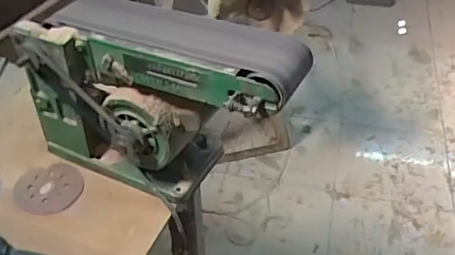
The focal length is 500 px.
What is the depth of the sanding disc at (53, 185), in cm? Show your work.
Opposite edges: (13, 188), (83, 188)
Real size ≈ 12.0 cm
Apparent size = 83 − 13 = 70 px
Distance from the camera = focal length × real size ÷ apparent size = 500 × 12.0 ÷ 70 = 85.7 cm
